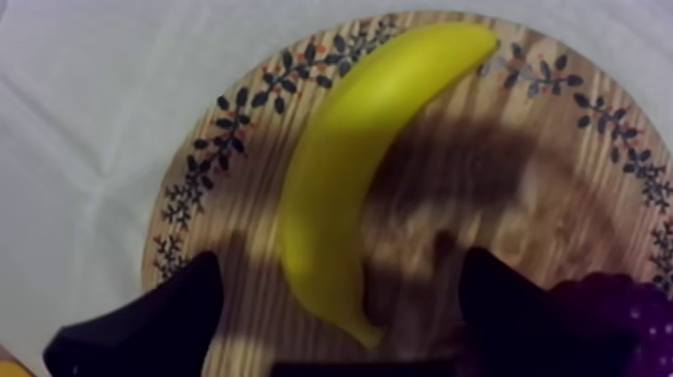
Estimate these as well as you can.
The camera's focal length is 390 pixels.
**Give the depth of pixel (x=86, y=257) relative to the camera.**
approximately 215 mm

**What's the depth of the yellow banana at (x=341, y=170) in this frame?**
approximately 153 mm

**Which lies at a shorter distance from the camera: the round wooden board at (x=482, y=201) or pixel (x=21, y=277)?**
the round wooden board at (x=482, y=201)

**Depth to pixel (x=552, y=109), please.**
approximately 166 mm

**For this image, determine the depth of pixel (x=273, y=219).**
approximately 190 mm

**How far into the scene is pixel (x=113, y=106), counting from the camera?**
approximately 205 mm

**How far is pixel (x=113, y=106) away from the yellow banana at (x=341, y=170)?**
approximately 154 mm

